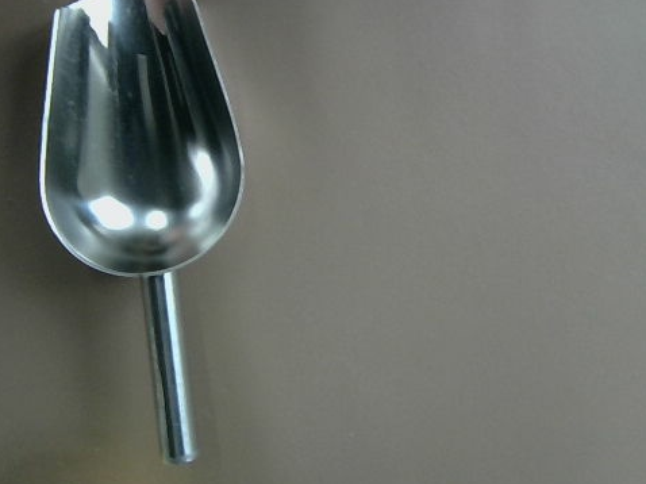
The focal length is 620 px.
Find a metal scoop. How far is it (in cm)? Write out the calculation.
Position in the image: (141, 154)
Opposite edges: (50, 225), (227, 225)
Size in pixels = 227 - 50 = 177 px
Physical size ≈ 8.5 cm
Distance from the camera = focal length × physical size / size in pixels = 620 × 8.5 / 177 = 29.8 cm
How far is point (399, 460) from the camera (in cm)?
37.5
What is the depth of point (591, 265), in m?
0.367
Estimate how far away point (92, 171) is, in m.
0.309
